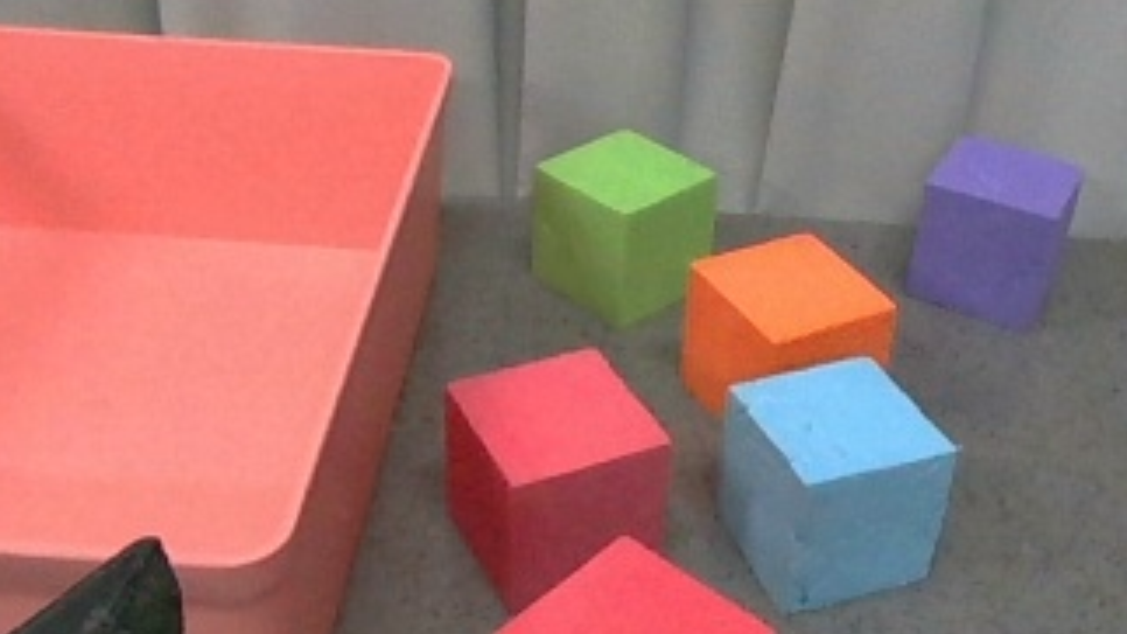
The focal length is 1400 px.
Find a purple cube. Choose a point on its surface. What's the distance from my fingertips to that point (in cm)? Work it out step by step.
Where the fingertips would meet: pixel (765, 593), depth ≈ 10.2 cm
Purple cube: pixel (995, 197), depth ≈ 63.4 cm
Forward = object depth − fingertip depth = 63.4 − 10.2 = 53.2 cm
Right of the fingertips ≈ 15.8 cm
Down from the fingertips ≈ -8.3 cm
Total distance = √(forward² + right² + down²) = √(53.2² + 15.8² + (-8.3)²) = 56.1 cm
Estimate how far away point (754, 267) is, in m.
0.57
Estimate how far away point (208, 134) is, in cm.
64.9
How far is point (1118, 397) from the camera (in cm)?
61.5
